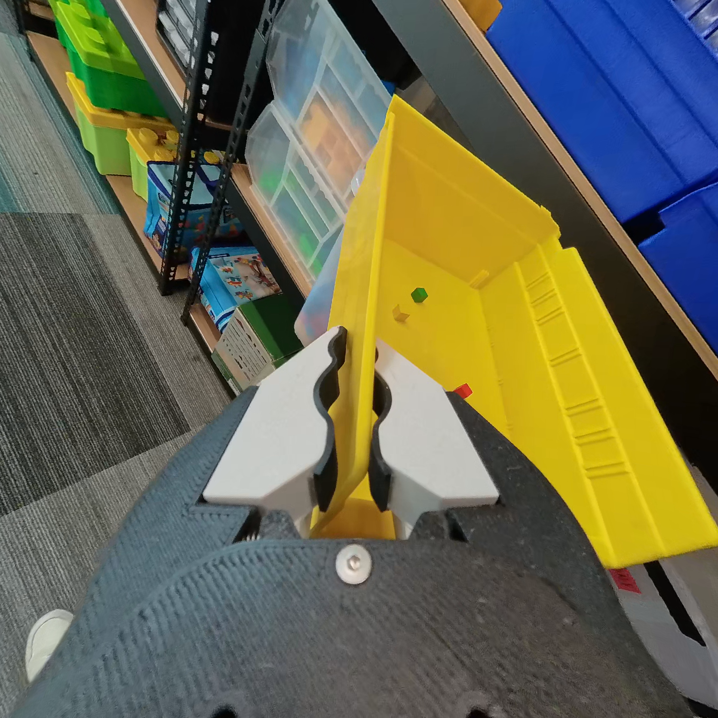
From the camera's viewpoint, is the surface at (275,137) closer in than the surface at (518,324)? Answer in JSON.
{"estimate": false}

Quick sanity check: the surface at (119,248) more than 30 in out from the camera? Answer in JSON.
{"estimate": true}

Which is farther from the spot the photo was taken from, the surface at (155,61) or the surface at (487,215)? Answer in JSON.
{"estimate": "surface at (155,61)"}

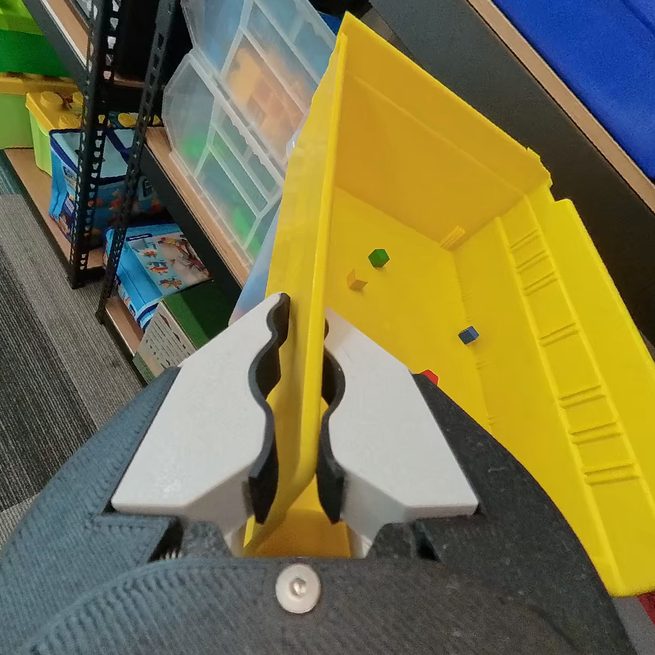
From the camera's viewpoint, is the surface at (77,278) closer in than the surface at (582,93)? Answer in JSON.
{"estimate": false}

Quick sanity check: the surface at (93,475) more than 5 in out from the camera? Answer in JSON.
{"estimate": false}

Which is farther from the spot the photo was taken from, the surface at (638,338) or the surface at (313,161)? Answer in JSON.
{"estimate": "surface at (638,338)"}

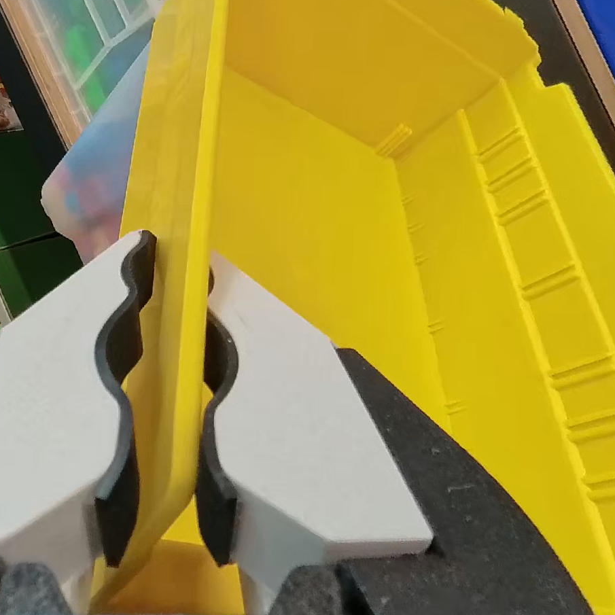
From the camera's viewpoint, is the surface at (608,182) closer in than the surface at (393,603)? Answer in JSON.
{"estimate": false}

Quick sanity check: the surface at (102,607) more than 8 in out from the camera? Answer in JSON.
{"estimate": false}

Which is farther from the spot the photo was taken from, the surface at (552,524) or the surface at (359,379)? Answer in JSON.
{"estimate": "surface at (552,524)"}

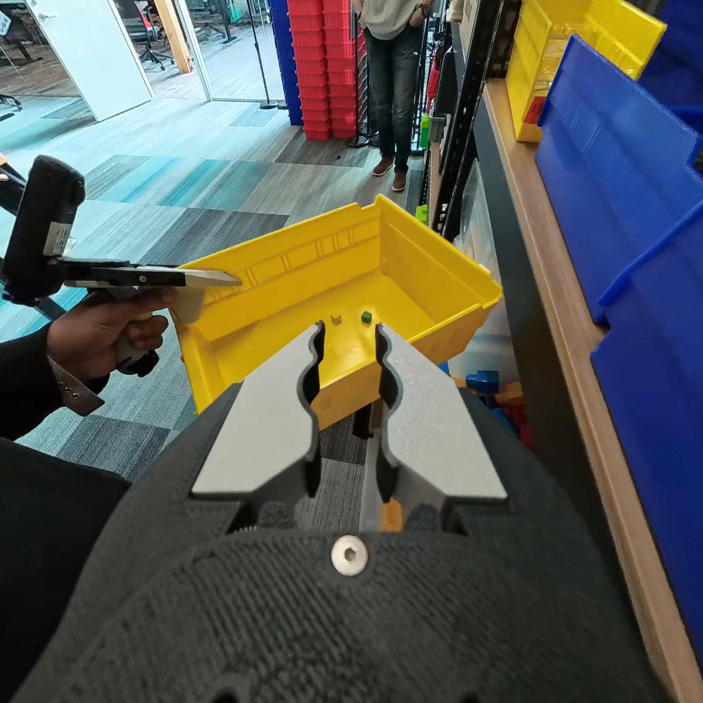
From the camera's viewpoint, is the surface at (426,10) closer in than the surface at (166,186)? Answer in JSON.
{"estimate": true}

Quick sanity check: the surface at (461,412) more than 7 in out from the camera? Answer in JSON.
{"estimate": false}

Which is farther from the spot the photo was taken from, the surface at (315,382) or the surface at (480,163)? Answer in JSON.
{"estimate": "surface at (480,163)"}

